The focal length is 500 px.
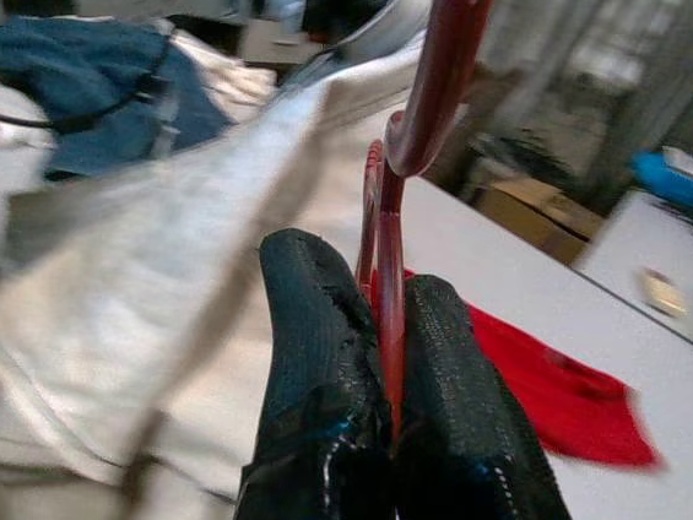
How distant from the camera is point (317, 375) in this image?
61 millimetres

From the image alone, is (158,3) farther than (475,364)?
Yes

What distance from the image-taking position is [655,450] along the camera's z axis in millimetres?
554

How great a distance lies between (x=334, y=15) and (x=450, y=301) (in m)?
0.299

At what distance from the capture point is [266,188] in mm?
291

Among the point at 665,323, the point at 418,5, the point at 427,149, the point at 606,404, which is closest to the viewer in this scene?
the point at 427,149

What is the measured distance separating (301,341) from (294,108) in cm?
25.2

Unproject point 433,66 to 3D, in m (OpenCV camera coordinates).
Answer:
(0.010, -0.022, 0.055)

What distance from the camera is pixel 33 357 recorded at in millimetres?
287

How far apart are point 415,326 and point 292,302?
0.061 ft

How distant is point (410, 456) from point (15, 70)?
78.6 centimetres

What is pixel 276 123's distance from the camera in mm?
296

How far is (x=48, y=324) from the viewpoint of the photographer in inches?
11.67

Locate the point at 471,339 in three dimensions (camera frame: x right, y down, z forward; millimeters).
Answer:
(19, 12, 75)

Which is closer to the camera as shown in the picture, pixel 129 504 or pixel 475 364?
pixel 475 364

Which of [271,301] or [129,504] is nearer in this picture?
[271,301]

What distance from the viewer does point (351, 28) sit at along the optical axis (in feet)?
1.065

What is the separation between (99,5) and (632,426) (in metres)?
0.633

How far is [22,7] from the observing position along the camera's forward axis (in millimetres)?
258

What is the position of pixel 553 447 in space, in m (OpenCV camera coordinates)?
(0.205, 0.185, 0.496)

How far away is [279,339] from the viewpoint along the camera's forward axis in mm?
70

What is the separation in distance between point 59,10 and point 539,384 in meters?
0.537

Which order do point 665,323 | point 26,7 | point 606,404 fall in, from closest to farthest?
point 26,7
point 606,404
point 665,323
